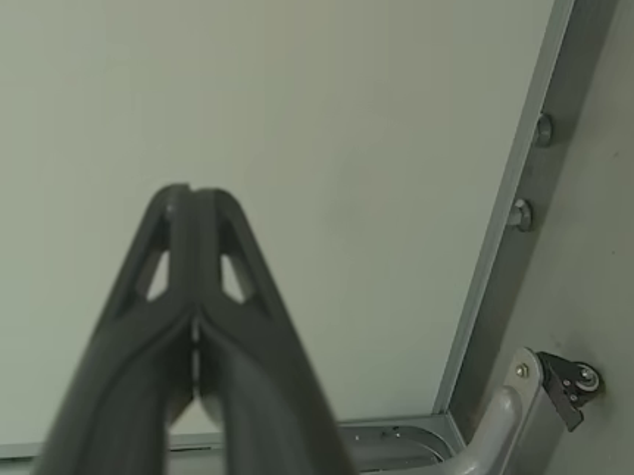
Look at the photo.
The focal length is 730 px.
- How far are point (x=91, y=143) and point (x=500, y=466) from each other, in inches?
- Approximately 22.2 in
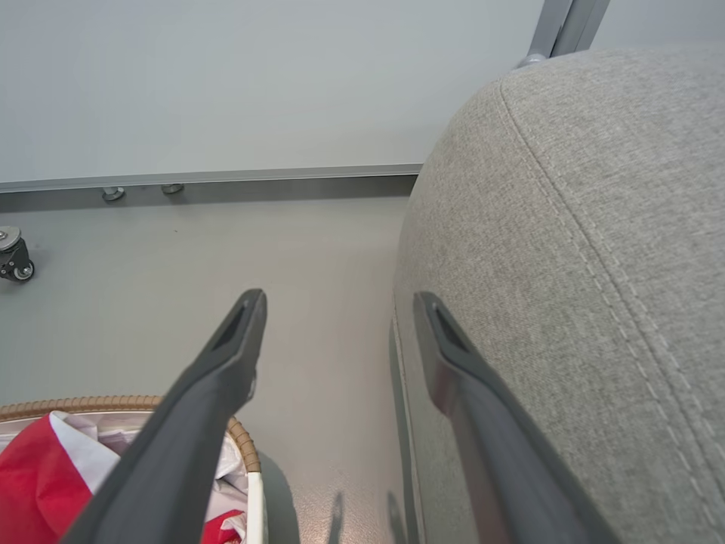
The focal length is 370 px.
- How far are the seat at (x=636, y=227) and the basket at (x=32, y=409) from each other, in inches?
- Approximately 15.5 in
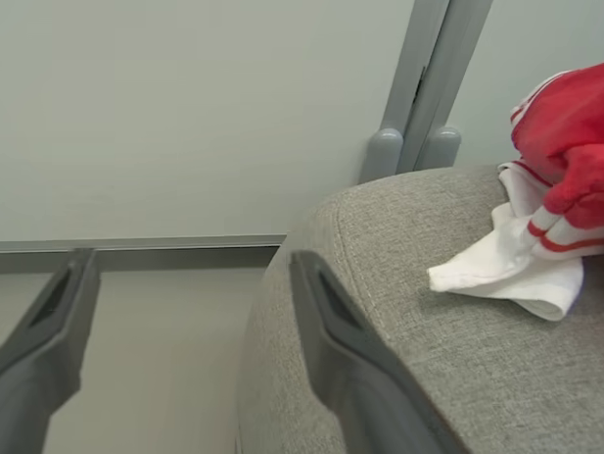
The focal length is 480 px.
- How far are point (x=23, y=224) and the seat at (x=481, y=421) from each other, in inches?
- Approximately 21.9 in
